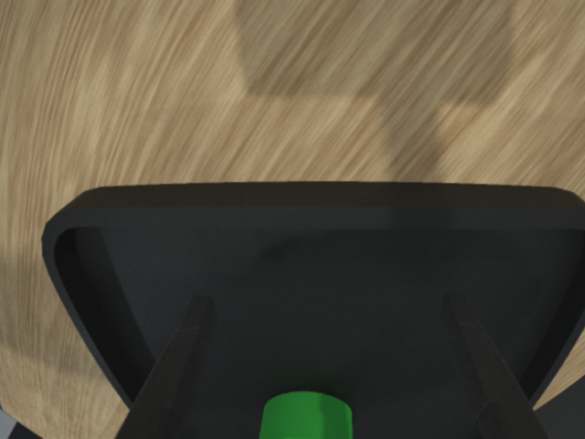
nearer the camera? the cylinder at x=306, y=417 or the spot at x=249, y=133 The nearer one is the spot at x=249, y=133.
Give an estimate of the distance between the tray at x=329, y=291 and the cylinder at x=306, y=417. About 5.9 cm apart.
Work out whether the tray at x=329, y=291 or the spot at x=511, y=26 is the more distant one. I think the tray at x=329, y=291.
For this image, determine the depth of the spot at x=37, y=367. Close to 17.6 cm.
